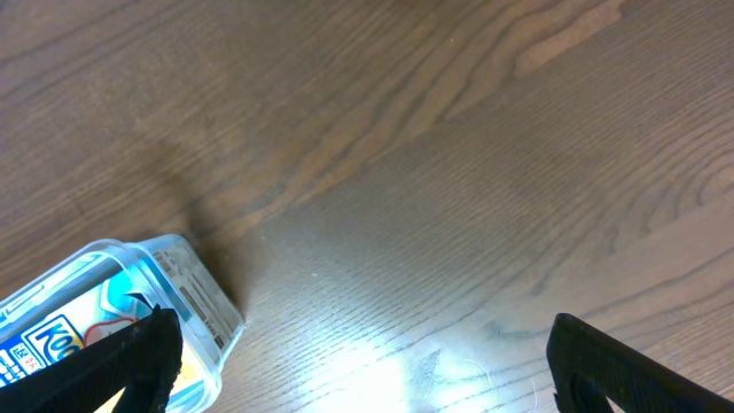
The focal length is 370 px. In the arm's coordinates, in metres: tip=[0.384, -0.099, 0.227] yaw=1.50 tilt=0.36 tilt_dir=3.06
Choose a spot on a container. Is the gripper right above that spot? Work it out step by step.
Container: pixel (103, 288)
Spot straight below the gripper: (363, 227)
Gap right in the picture ≈ -0.212 m
Gap up in the picture ≈ -0.046 m
Picture right, in the arm's axes = (cos(yaw), sin(yaw)) = (cos(1.50), sin(1.50)) = (0.071, 0.997)
Picture up, in the arm's axes = (-sin(yaw), cos(yaw)) = (-0.997, 0.071)
Move = gap right · picture right + gap up · picture up = -0.212 · (0.071, 0.997) + (-0.046) · (-0.997, 0.071) = (0.031, -0.215) m
New position = tip + move = (0.384, -0.099) + (0.031, -0.215) = (0.415, -0.314) m
Length of the move = √(0.031² + (-0.215)²) = 0.217 m
Lined up (within 0.02 m)? 0.217 ≥ 0.02, so no
